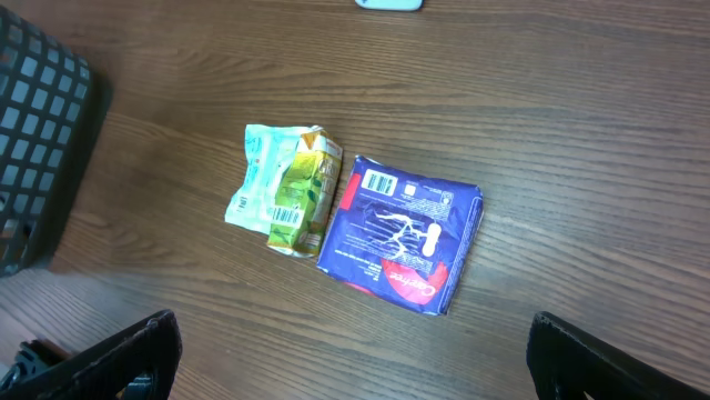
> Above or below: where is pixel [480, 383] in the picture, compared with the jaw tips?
below
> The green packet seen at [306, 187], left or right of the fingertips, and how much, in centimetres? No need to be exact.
left 5 cm
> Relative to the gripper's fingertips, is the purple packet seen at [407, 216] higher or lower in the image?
higher
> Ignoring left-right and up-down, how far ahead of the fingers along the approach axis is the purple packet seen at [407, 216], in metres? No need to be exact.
0.22 m
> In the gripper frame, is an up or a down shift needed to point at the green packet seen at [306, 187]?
down
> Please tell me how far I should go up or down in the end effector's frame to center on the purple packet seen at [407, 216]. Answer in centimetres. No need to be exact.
down 8 cm
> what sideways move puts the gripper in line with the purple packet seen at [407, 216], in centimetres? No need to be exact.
right 5 cm
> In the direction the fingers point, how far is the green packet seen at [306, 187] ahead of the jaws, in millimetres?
275 mm
